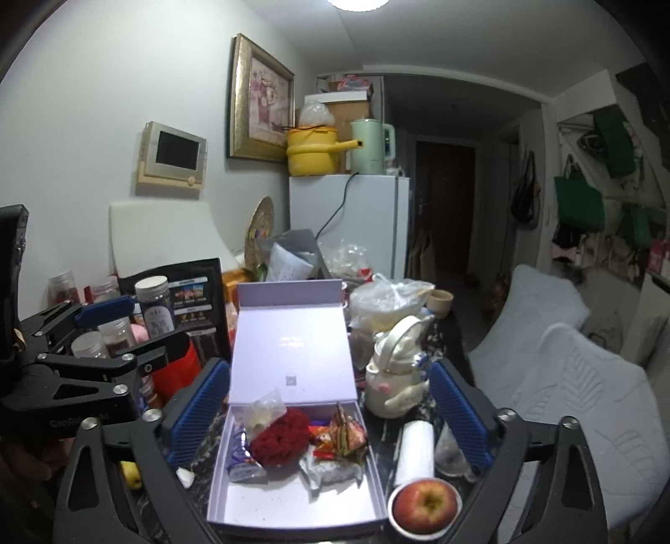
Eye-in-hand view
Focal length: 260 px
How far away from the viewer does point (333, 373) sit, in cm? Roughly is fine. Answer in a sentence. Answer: In camera coordinates, point (333, 373) has a depth of 44 centimetres.
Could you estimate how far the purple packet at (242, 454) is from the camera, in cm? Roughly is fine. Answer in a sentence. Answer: Looking through the camera, the purple packet at (242, 454) is about 31 centimetres away.
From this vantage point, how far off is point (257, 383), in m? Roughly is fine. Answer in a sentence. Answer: Relative to the camera, point (257, 383) sits at a depth of 0.42 metres.
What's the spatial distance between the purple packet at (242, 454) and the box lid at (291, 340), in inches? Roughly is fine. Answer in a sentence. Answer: The vector from the purple packet at (242, 454) to the box lid at (291, 340) has a length of 9 inches.
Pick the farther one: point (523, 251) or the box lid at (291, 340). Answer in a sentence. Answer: When point (523, 251) and the box lid at (291, 340) are compared by camera distance, the farther is point (523, 251).
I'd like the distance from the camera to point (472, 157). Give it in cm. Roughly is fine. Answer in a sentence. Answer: The estimated depth of point (472, 157) from the camera is 299 centimetres.
